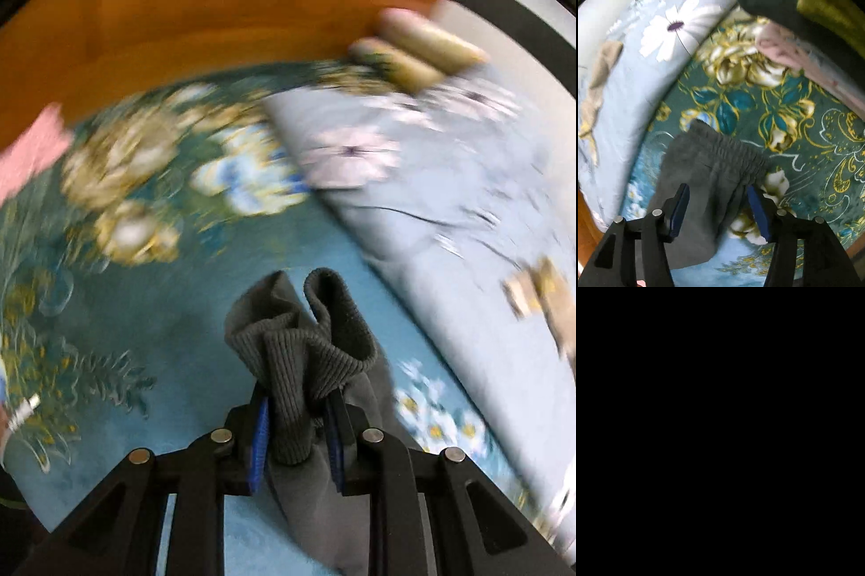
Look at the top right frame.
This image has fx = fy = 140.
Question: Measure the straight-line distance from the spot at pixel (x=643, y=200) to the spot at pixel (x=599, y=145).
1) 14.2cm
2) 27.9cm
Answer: 2)

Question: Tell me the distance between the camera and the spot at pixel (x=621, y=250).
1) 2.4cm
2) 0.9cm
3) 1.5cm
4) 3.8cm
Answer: 4)

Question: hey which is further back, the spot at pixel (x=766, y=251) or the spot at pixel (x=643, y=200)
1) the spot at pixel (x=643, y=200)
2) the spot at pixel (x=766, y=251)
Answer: 1)

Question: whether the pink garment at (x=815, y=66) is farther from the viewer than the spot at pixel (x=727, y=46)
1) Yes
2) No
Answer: 2)

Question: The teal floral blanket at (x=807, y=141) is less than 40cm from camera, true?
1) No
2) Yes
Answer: 2)

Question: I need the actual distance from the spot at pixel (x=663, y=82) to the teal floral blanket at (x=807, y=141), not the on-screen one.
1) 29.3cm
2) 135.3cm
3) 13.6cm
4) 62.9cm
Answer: 1)

